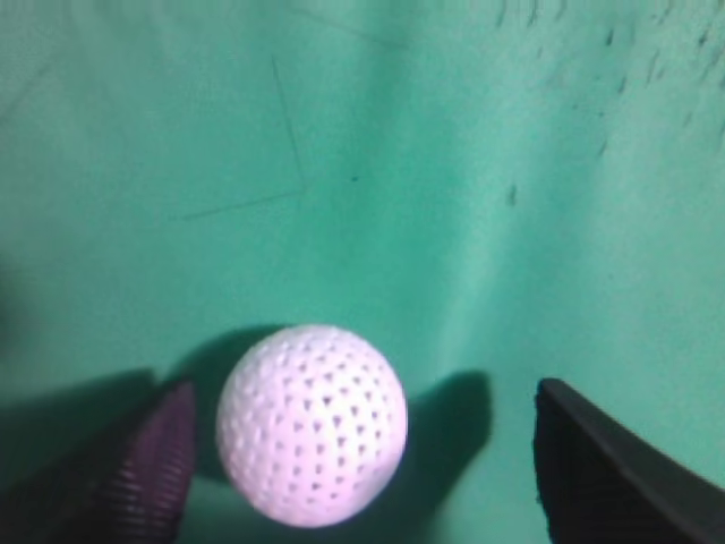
> Give me the width of the small white dimpled ball at pixel <313, 421>, please.
roughly 1.6 in
> Need depth of the small white dimpled ball at pixel <313, 421> from the camera.
roughly 4.4 in
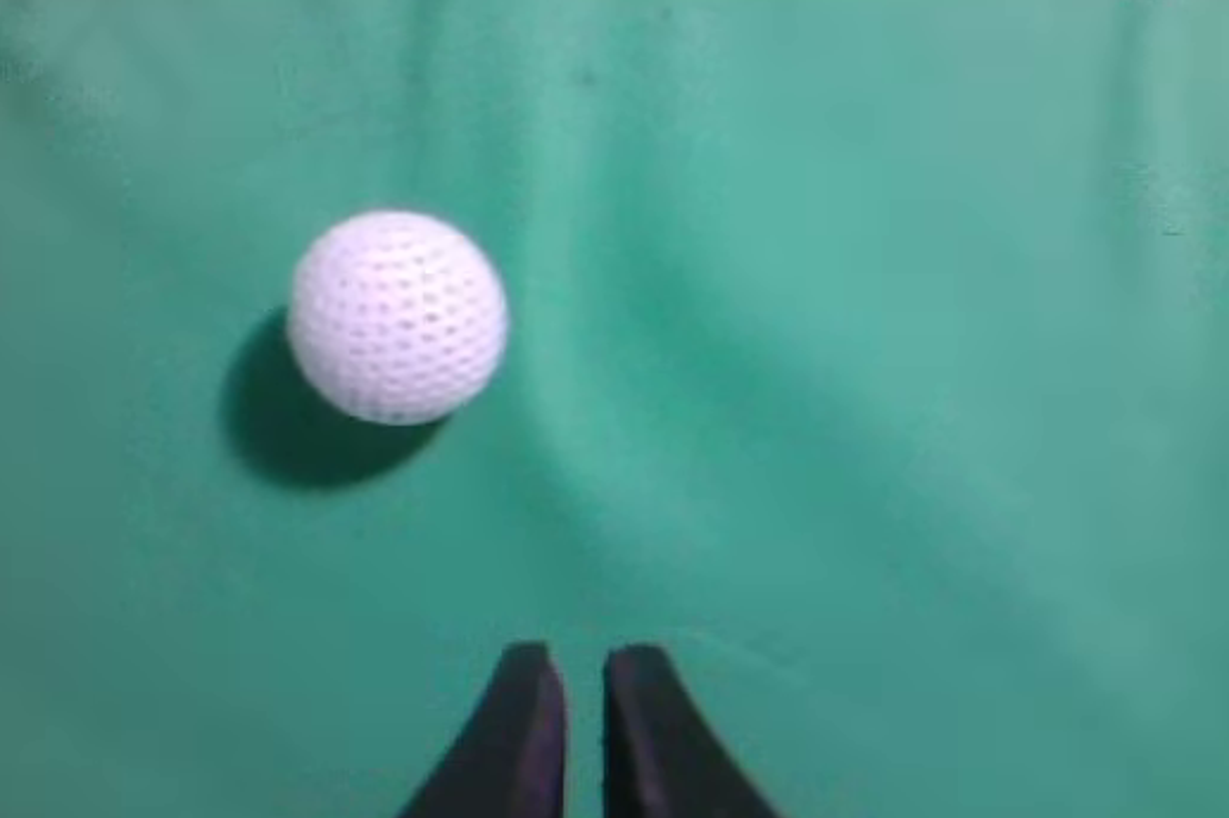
> Give me the width of the ball at pixel <400, 317>, please.
roughly 1.6 in
> Need depth of the ball at pixel <400, 317> from the camera.
roughly 8.0 in
